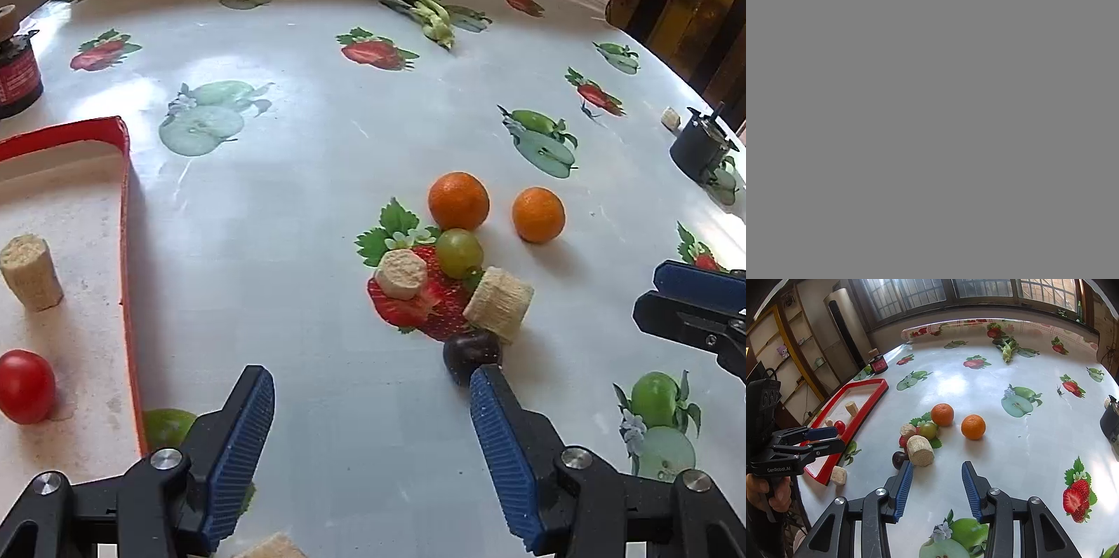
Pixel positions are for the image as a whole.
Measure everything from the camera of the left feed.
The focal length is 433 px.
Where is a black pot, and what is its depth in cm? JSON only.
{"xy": [699, 148], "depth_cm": 35.1}
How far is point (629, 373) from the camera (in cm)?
21.9
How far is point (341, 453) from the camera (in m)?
0.17
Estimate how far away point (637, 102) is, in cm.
45.7
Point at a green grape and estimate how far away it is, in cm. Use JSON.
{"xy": [458, 252], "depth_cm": 22.3}
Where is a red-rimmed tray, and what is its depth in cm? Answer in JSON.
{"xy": [88, 253], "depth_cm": 20.1}
